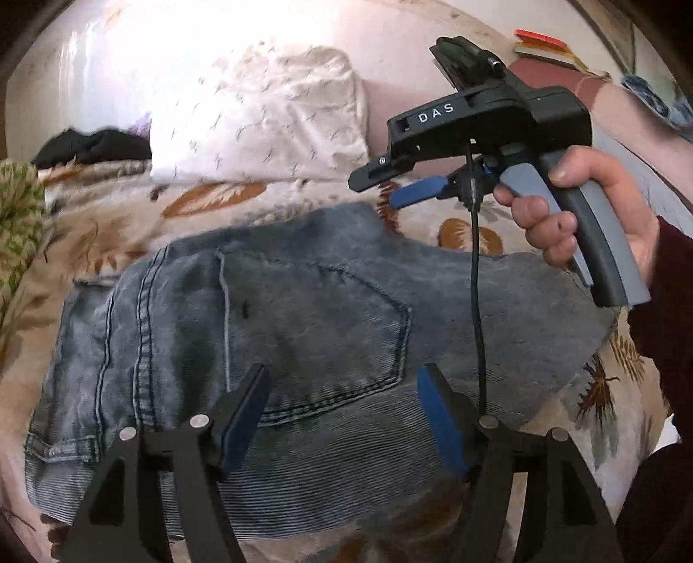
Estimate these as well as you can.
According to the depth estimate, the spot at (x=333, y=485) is 3.5 inches from the camera.
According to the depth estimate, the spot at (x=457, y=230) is 13.8 inches from the camera.
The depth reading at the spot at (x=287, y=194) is 13.8 inches.
